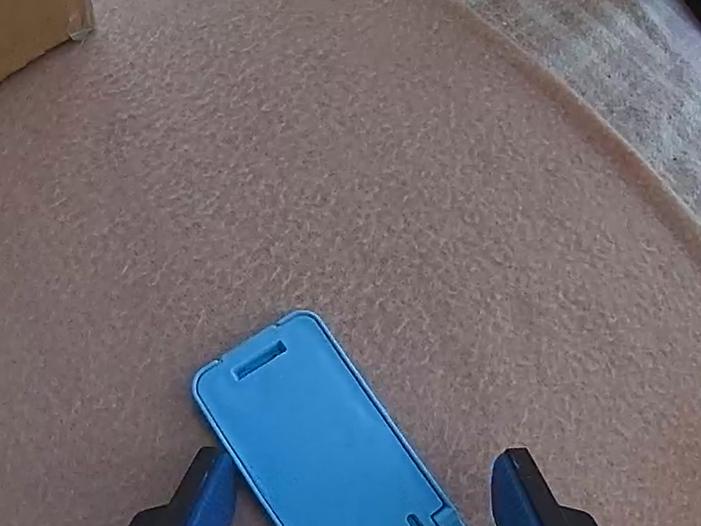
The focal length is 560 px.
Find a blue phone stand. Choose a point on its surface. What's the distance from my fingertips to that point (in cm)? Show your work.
Where the fingertips would meet: pixel (366, 468), depth ≈ 12.9 cm
Blue phone stand: pixel (333, 474), depth ≈ 12.1 cm
Ahead = object depth - fingertip depth = 12.1 - 12.9 = -0.8 cm
Right of the fingertips ≈ -0.7 cm
Down from the fingertips ≈ -0.1 cm
Total distance = √(ahead² + right² + down²) = √((-0.8)² + (-0.7)² + (-0.1)²) = 1.1 cm
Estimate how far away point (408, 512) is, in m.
0.12
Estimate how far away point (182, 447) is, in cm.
12.5
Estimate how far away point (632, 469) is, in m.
0.14
